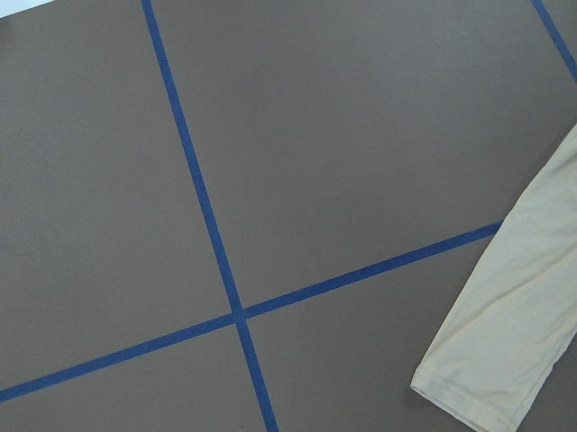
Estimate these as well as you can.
(1) What is the depth value of the spot at pixel (276, 104)? Tell me briefly.
Solution: Around 43.2 cm.
(2) Tell me how far into the scene the spot at pixel (394, 283) sits, measured from the camera. Tell me briefly.
Solution: Around 39.0 cm.
(3) Need depth of the spot at pixel (477, 256) from the camera. Tell me briefly.
Solution: Looks like 39.2 cm.
(4) Need depth of the spot at pixel (465, 287) from the camera. Tell me briefly.
Solution: About 38.5 cm from the camera.
